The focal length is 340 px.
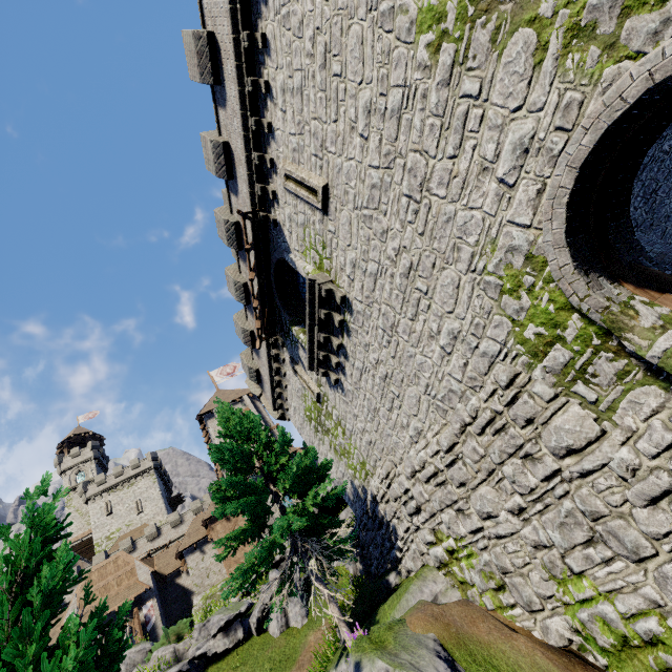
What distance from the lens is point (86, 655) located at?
2922 millimetres

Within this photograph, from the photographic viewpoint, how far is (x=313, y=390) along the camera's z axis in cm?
1462

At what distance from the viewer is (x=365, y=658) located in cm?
580

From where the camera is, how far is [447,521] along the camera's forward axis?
27.2 ft

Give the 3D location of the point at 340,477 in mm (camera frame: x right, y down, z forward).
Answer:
(224, 6699, 15938)

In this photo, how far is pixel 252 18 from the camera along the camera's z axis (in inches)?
363

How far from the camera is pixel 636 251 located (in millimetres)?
5461

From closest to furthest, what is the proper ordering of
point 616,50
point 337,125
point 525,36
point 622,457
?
point 616,50
point 525,36
point 622,457
point 337,125

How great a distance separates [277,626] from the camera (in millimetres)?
16500

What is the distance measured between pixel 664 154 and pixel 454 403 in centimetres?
1859

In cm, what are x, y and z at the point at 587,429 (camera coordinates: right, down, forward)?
(389, 145, 520)

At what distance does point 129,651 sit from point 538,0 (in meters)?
32.3

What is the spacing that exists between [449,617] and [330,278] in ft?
27.9

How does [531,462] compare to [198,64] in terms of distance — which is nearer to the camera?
[531,462]

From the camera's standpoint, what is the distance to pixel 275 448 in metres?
13.4

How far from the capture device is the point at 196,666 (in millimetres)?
15961

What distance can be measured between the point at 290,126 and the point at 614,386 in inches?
381

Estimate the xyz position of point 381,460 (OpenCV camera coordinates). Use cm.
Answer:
(160, 437, 1180)

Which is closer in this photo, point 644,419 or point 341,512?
point 644,419

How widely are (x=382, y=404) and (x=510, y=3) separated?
8.90 m

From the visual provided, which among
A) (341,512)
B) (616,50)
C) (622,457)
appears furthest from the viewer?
(341,512)

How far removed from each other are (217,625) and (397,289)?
19192mm
